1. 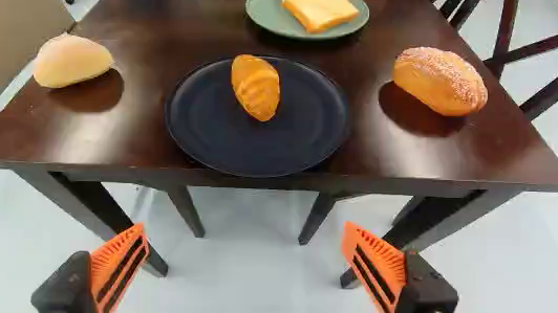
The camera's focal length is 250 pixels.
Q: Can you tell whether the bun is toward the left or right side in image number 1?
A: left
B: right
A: B
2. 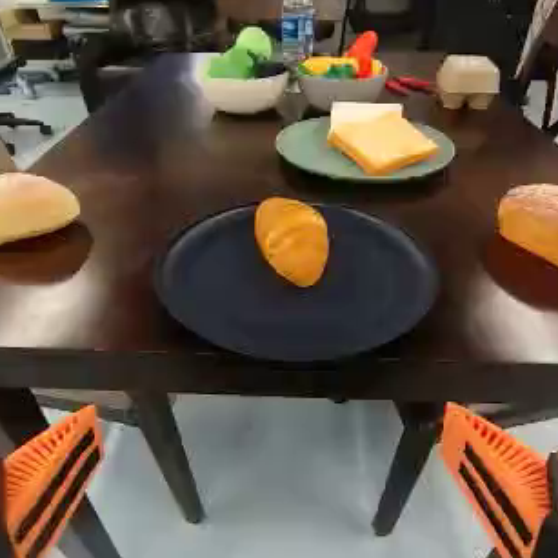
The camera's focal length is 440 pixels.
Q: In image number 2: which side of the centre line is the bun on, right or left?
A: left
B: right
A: A
